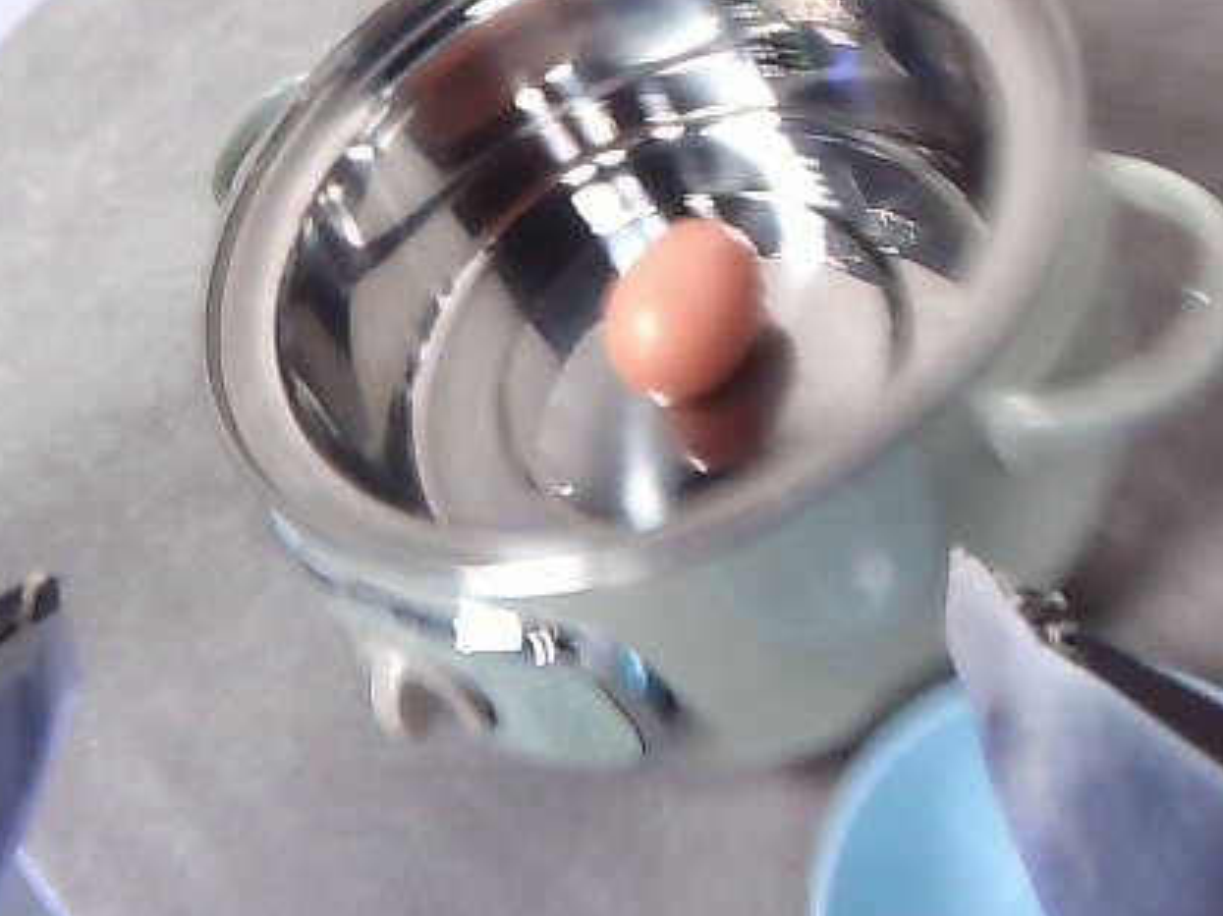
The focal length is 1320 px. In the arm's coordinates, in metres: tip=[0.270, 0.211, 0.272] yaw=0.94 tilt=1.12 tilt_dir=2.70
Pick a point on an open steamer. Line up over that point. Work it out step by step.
Open steamer: at (738, 599)
Going straight down, the gripper lands: below the picture
Error right in the picture ≈ -0.001 m
Error up in the picture ≈ 0.080 m
Picture right, in the arm's axes = (cos(yaw), sin(yaw)) = (cos(0.94), sin(0.94)) = (0.590, 0.808)
Picture up, in the arm's axes = (-sin(yaw), cos(yaw)) = (-0.808, 0.590)
Move = error right × picture right + error up × picture up = -0.001 × (0.590, 0.808) + 0.080 × (-0.808, 0.590) = (-0.065, 0.046) m
Target = tip + move = (0.270, 0.211) + (-0.065, 0.046) = (0.205, 0.257) m
Length of the move = √((-0.065)² + 0.046²) = 0.080 m
Lined up to begin with (within 0.02 m)? 0.080 ≥ 0.02, so no
